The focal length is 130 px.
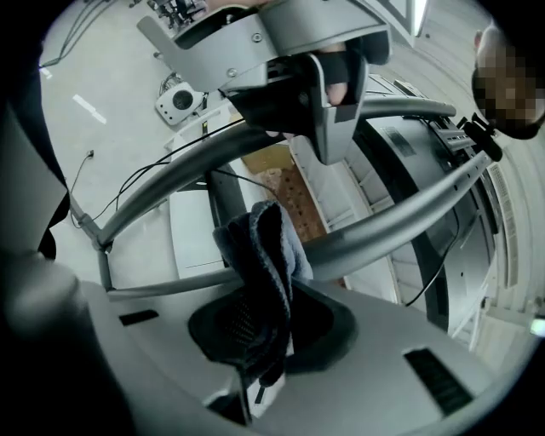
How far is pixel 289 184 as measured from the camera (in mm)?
1271

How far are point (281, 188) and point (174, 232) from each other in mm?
989

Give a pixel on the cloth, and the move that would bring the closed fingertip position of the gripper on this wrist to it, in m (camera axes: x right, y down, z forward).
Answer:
(261, 256), offset (-0.001, -0.029, -0.034)

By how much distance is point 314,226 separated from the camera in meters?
1.15

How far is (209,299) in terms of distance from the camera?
0.199ft

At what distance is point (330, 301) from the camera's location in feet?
0.20

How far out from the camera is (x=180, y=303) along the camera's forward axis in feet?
0.16

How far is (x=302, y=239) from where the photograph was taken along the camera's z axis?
115.1 cm

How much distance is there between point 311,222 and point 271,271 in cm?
113.4

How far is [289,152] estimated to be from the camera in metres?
0.65

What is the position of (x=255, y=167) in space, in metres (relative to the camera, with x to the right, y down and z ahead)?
(-0.124, -0.295, 0.745)

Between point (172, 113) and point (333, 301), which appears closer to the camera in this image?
point (333, 301)

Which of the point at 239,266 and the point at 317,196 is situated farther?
the point at 317,196

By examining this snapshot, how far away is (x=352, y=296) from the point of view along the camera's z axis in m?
0.06

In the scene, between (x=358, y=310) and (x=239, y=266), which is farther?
(x=239, y=266)

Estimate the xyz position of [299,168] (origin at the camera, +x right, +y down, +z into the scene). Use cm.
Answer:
(24.2, -49.0, 126.0)

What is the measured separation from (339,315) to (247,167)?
0.78 metres
